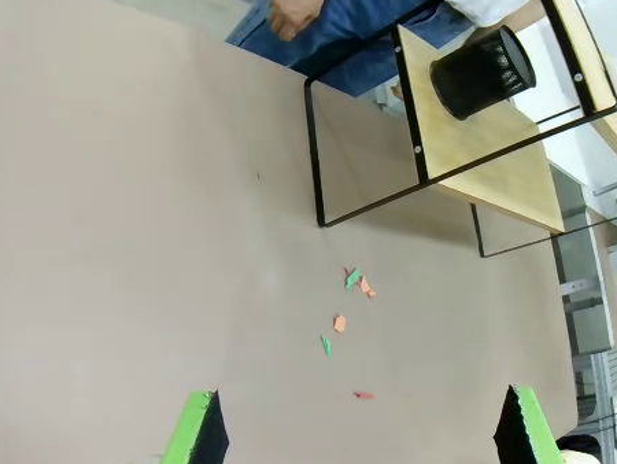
[request] Is distance camera to pixel column 122, row 335 smaller than 20 cm?
(A) Yes (B) No
[reply] B
[request] What's the z-distance of pixel column 495, row 374 from the camera?
(A) 78.4 cm (B) 137.1 cm
[reply] A
[request] What's farther from the viewpoint: pixel column 550, row 389 or pixel column 425, row 246?
(A) pixel column 550, row 389 (B) pixel column 425, row 246
[reply] A
[request] If you measured from the camera, would pixel column 597, row 194 or pixel column 129, row 175 be closer?
(A) pixel column 129, row 175 (B) pixel column 597, row 194
[reply] A
[request] So how far away from us is pixel column 54, row 364 in this picture?
(A) 34.9 cm (B) 51.0 cm
[reply] A
